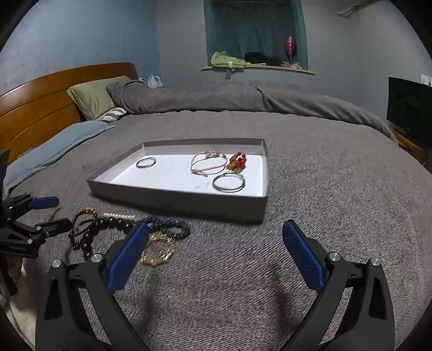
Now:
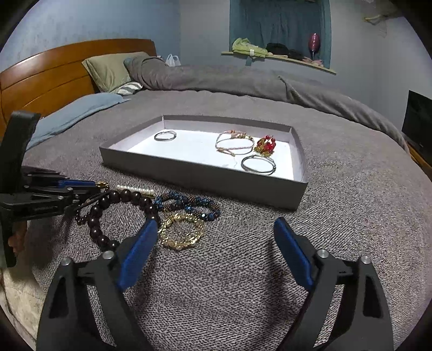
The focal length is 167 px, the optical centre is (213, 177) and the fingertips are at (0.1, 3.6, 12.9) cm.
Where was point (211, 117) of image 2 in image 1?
[187, 140]
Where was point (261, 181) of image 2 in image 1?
[226, 200]
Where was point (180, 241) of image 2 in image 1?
[155, 258]
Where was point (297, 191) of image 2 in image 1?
[258, 205]
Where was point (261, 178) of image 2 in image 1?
[226, 197]
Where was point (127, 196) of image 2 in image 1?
[112, 222]
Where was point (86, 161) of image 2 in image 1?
[76, 192]
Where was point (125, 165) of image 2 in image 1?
[111, 196]
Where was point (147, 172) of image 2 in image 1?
[130, 200]
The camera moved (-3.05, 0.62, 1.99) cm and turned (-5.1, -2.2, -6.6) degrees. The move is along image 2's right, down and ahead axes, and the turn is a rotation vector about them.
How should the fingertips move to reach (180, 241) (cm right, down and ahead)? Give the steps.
Same point in image 1: (155, 258)
Lens distortion: too large to triangulate
Depth ≈ 13.0 cm
Right of the camera ≈ -2.8 cm
Down from the camera ≈ 5.4 cm
Offset = (right, down, depth) − fingertips = (-2.8, 5.4, 13.0) − (0.1, 3.6, 12.9) = (-2.9, 1.8, 0.1) cm
Between the fingers? maybe
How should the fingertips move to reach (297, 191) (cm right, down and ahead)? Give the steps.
Same point in image 1: (258, 205)
Lens distortion: too large to triangulate
Depth ≈ 14.3 cm
Right of the camera ≈ 7.9 cm
Down from the camera ≈ 1.3 cm
Offset = (right, down, depth) − fingertips = (7.9, 1.3, 14.3) − (0.1, 3.6, 12.9) = (7.8, -2.3, 1.4) cm
Between the fingers? no
